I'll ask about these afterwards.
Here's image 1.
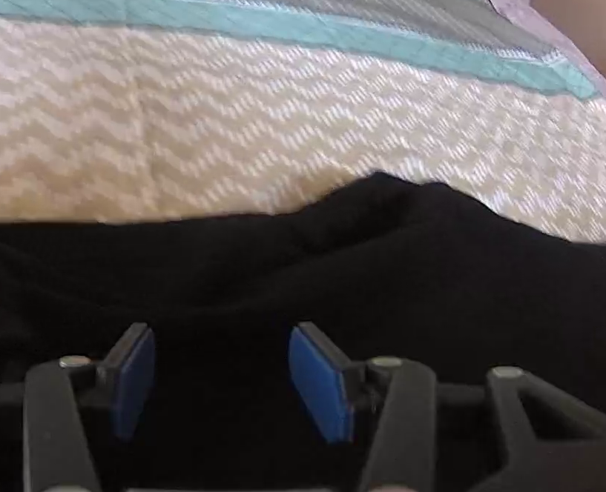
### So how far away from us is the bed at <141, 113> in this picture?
36.5 centimetres.

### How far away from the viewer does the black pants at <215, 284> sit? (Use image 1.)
25.9 centimetres.

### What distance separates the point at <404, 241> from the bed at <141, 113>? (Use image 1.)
19.9 centimetres.

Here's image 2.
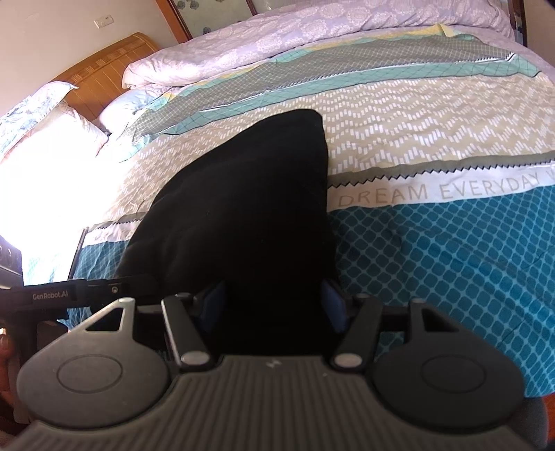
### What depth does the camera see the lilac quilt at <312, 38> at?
81.2 centimetres.

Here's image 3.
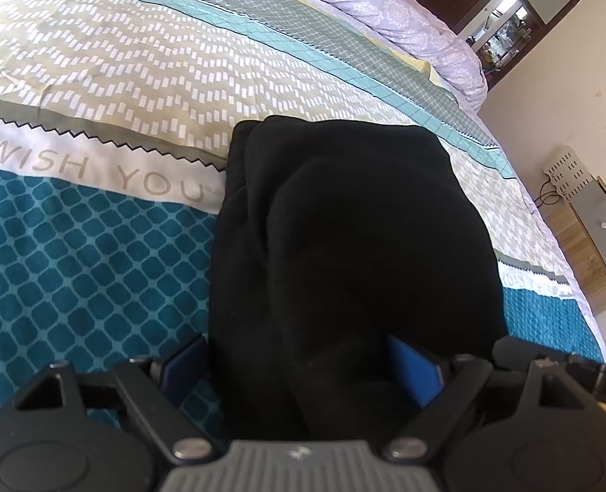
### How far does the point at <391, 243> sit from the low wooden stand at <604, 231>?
135.8 centimetres.

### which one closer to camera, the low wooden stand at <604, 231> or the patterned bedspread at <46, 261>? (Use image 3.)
The patterned bedspread.

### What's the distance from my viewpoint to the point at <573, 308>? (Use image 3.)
55.0 centimetres.

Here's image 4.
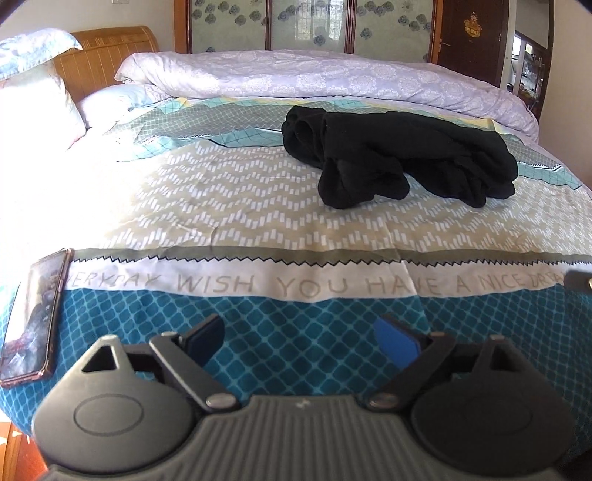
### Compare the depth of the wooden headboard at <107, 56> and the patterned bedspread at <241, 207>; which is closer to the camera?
The patterned bedspread.

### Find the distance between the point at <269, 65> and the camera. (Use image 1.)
48.1 centimetres.

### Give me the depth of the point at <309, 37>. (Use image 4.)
158.6 centimetres.

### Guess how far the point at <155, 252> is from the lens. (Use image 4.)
22.9 centimetres.

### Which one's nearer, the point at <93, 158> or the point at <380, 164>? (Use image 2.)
The point at <380, 164>.

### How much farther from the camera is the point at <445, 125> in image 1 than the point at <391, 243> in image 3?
35.5 centimetres.

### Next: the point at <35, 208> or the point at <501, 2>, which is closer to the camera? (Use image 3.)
The point at <35, 208>.

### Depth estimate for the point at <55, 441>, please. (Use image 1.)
6.9 centimetres.

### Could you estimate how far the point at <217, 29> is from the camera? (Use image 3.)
39.1 centimetres.

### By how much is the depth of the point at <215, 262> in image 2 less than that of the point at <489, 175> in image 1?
33.0 centimetres.

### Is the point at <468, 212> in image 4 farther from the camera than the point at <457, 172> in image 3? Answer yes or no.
No.

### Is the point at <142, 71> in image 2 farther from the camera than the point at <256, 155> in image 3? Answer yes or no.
Yes.

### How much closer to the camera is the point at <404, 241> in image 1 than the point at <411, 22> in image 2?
34.3 centimetres.

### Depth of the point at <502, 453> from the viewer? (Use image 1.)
7.4 centimetres.

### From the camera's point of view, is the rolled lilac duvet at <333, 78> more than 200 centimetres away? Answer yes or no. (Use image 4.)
No.

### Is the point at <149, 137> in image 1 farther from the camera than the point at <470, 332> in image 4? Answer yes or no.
Yes.

